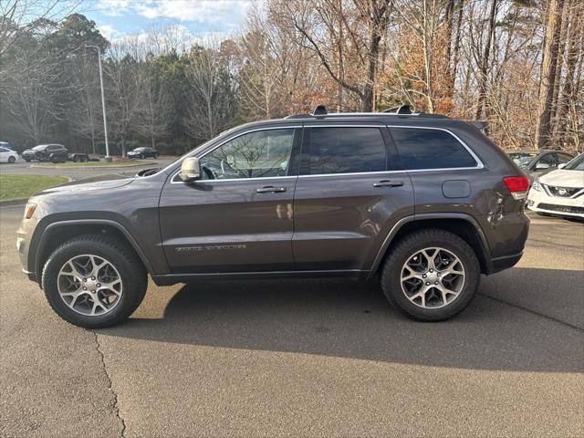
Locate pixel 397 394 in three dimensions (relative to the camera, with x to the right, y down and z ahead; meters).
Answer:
(0.71, 1.19, 2.88)

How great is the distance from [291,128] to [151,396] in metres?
2.49

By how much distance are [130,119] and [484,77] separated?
36.8 meters

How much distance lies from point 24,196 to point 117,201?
10.5m

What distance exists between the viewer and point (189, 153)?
3.97 metres

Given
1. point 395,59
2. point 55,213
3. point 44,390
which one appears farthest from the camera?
point 395,59

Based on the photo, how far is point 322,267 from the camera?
393cm

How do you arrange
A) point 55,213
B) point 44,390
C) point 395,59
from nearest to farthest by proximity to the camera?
point 44,390
point 55,213
point 395,59

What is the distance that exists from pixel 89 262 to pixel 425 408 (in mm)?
3068

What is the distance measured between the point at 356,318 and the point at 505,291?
6.26 ft

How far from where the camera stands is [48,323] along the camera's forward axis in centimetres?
404

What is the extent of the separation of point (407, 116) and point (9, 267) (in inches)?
217

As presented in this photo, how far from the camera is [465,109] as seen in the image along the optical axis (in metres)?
18.8

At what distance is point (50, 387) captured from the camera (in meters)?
3.00

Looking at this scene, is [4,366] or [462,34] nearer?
[4,366]

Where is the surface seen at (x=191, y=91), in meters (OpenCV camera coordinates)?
(-11.58, -14.61, 48.94)

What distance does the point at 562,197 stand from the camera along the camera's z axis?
8.36 meters

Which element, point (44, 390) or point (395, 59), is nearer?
point (44, 390)

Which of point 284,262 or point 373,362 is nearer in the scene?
point 373,362

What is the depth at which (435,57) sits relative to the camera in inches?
638

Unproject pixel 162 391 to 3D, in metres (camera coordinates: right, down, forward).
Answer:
(-0.89, 1.19, 2.95)

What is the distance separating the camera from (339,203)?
3797 millimetres

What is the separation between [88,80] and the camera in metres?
42.6
